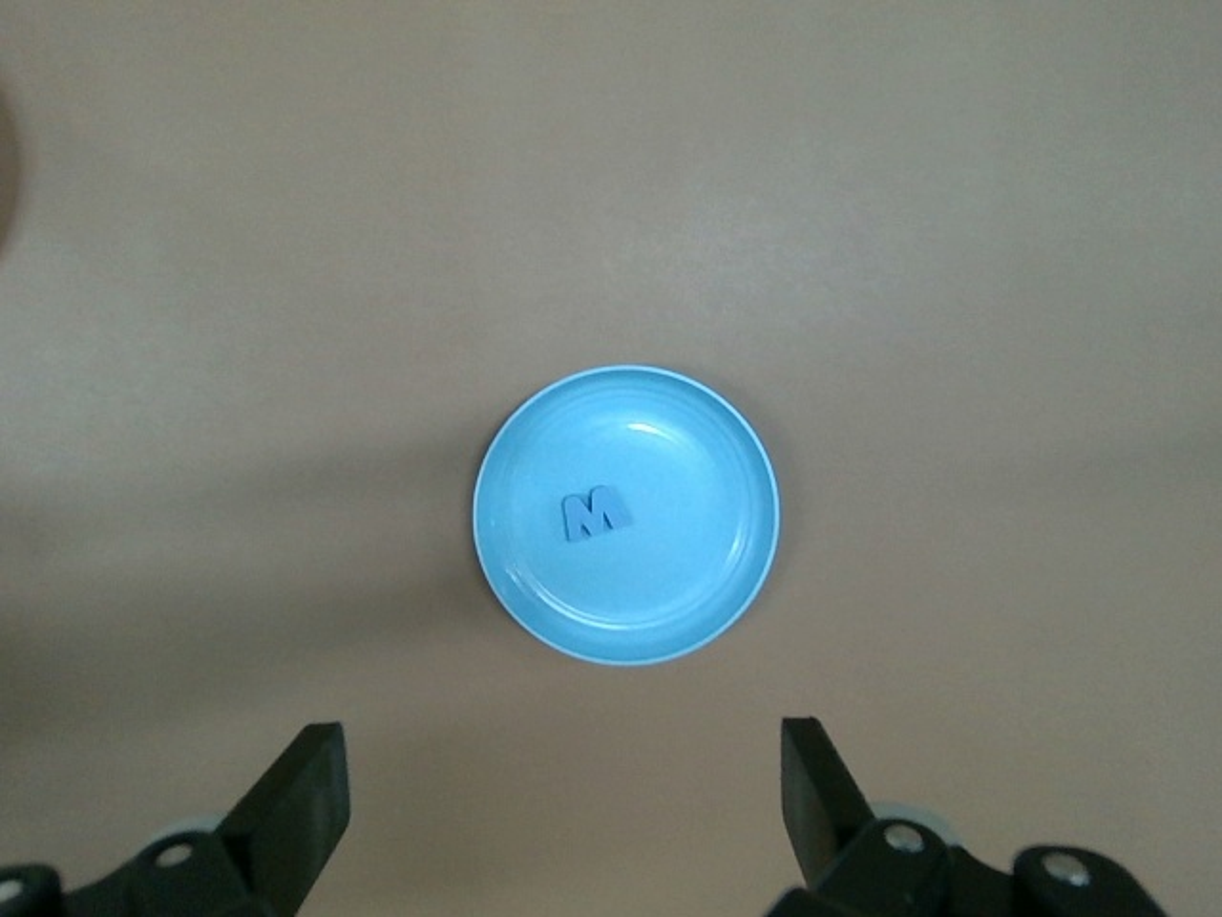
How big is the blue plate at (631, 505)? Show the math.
Actual size ~ 19.7 cm
Edges: (474, 515), (778, 515)
Size in pixels = 778 - 474 = 304 px
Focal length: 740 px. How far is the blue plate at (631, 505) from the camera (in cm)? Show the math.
Distance from the camera = focal length * actual size / size in pixels = 740 * 19.7 / 304 = 48.0 cm
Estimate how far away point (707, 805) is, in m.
0.53
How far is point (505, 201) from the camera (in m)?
0.47
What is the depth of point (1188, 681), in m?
0.52
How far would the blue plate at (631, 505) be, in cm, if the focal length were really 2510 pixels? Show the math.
Distance from the camera = focal length * actual size / size in pixels = 2510 * 19.7 / 304 = 162.7 cm
